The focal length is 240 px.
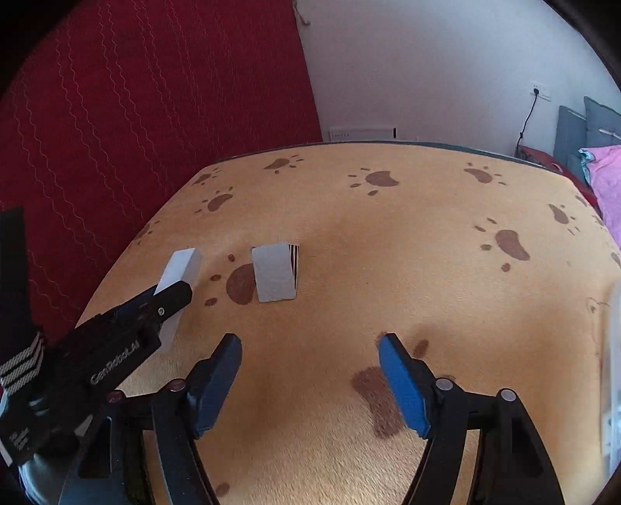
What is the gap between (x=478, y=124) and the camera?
90.8 centimetres

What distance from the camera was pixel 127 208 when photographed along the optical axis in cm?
30.9

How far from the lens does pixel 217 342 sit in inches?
6.43

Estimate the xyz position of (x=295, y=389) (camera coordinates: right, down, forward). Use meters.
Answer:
(-0.010, 0.069, 0.132)

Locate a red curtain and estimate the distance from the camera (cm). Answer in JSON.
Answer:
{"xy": [136, 117], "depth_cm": 27.8}

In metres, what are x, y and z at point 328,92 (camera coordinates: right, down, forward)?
(0.094, -1.047, 1.091)

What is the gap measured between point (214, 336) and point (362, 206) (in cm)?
18.4

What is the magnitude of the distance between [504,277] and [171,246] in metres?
0.357

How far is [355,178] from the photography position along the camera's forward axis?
0.274 m

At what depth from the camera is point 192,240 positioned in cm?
26.1

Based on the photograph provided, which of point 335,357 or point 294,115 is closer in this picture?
point 335,357

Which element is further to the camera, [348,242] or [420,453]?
[348,242]

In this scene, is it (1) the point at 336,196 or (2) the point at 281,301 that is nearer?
(2) the point at 281,301

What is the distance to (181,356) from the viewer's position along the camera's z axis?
16.0 cm

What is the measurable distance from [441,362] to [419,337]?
2.2 cm

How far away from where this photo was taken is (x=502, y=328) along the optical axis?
0.404 ft

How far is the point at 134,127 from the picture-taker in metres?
0.282

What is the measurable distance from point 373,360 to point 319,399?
0.040 metres
